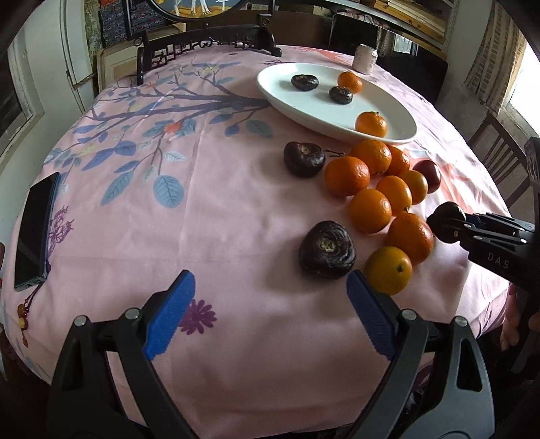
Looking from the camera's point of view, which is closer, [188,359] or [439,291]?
[188,359]

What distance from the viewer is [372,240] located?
15.9 centimetres

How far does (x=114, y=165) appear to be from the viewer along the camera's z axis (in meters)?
0.188

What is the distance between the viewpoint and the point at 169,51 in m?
0.364

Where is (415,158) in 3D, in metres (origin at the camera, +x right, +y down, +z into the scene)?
(0.211, -0.081, 0.239)

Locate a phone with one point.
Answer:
(35, 230)

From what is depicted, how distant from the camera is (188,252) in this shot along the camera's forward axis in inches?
5.60

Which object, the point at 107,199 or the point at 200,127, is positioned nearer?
the point at 107,199

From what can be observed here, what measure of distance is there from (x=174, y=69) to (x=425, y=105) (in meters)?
0.643

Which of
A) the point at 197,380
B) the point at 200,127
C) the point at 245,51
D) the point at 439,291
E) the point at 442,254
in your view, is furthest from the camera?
the point at 245,51

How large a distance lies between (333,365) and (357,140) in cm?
20.6

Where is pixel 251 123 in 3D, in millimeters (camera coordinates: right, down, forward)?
(-22, -112, 237)

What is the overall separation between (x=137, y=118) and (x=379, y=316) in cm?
36.1

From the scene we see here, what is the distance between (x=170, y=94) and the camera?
0.949 ft

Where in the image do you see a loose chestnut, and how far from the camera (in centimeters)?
(326, 250), 13.2 centimeters

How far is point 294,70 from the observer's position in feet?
1.019

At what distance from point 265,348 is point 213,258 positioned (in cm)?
7.2

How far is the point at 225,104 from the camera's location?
0.262m

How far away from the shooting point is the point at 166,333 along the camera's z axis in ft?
0.231
